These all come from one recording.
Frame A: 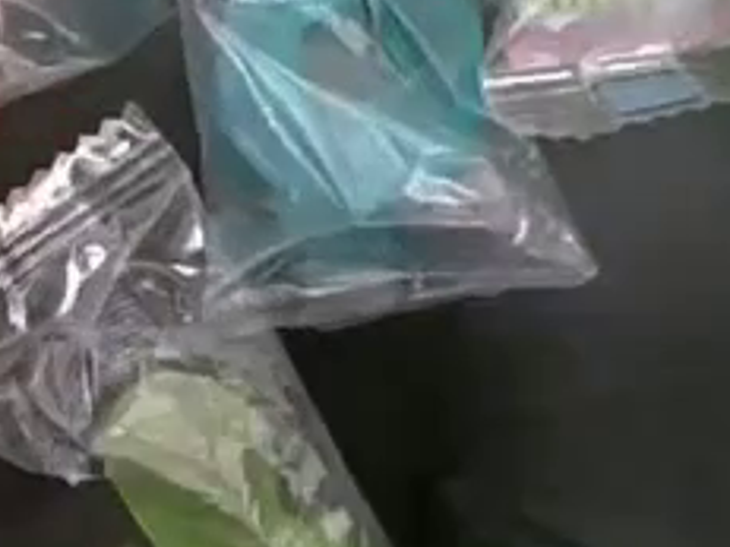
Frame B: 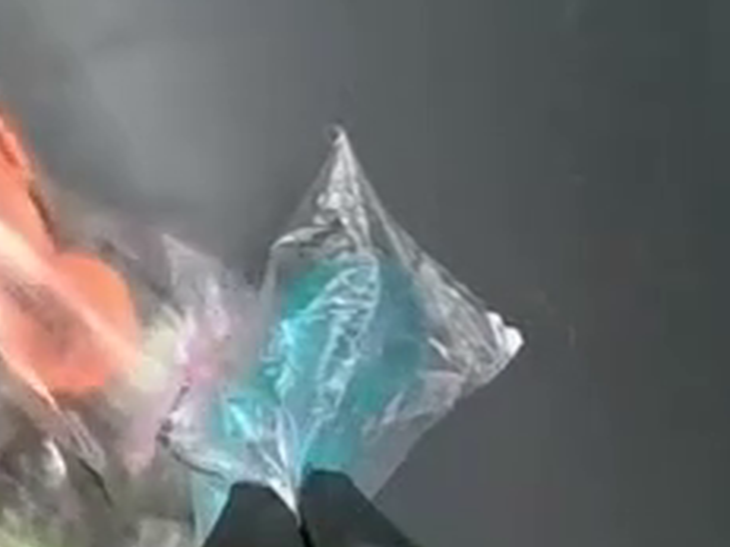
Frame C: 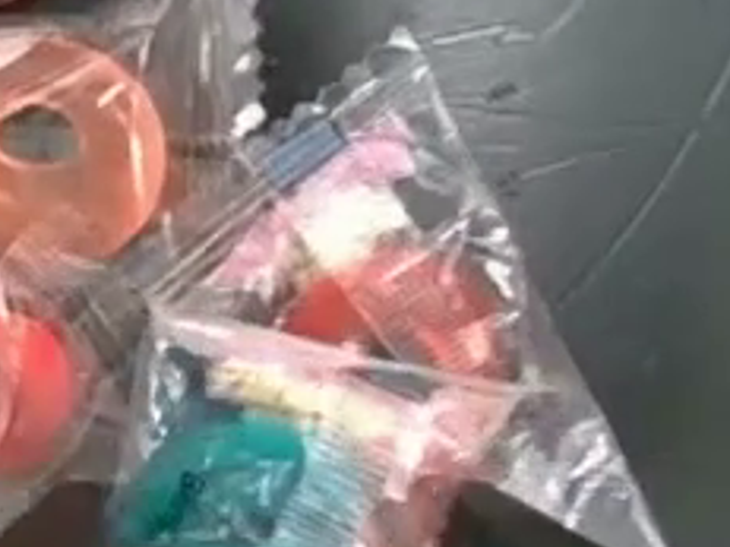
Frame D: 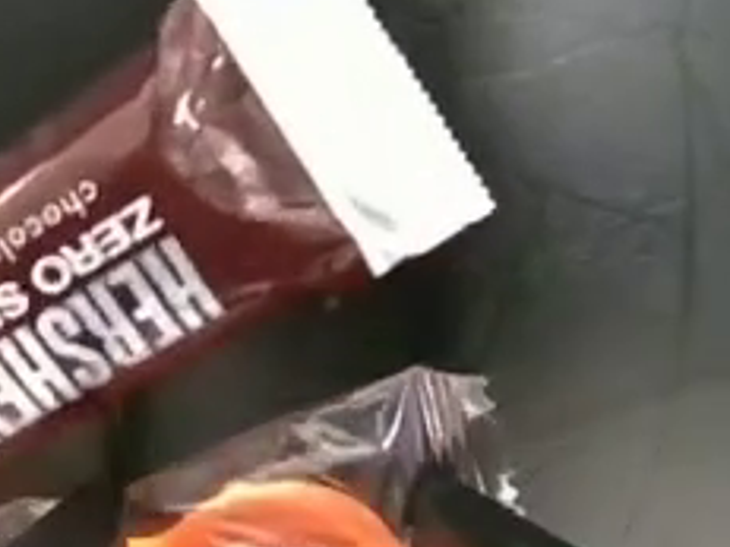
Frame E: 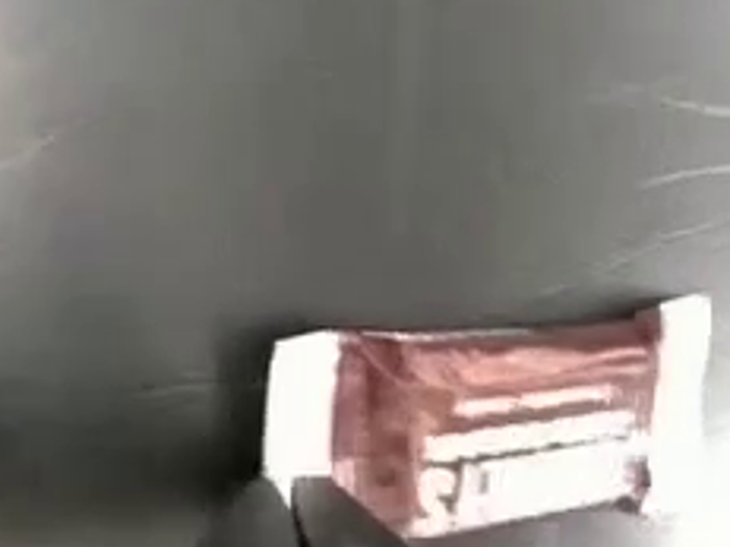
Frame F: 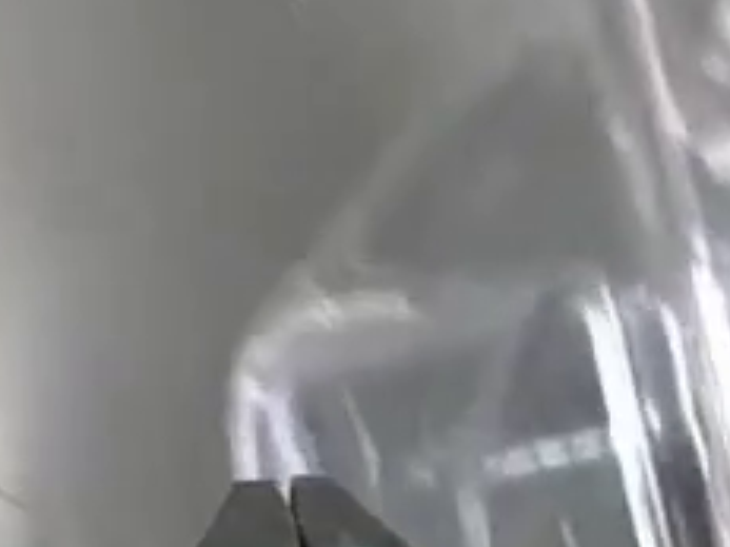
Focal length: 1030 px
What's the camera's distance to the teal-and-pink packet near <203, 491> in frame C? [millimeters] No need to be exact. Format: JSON {"value_mm": 100}
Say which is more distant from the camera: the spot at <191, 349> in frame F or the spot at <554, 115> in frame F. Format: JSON {"value": "spot at <554, 115> in frame F"}
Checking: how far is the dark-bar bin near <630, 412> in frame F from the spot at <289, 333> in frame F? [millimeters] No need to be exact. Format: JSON {"value_mm": 76}
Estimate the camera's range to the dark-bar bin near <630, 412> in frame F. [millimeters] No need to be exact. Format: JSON {"value_mm": 220}
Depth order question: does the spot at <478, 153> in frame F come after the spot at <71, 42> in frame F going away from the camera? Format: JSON {"value": true}
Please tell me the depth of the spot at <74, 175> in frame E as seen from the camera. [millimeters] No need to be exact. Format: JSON {"value_mm": 102}
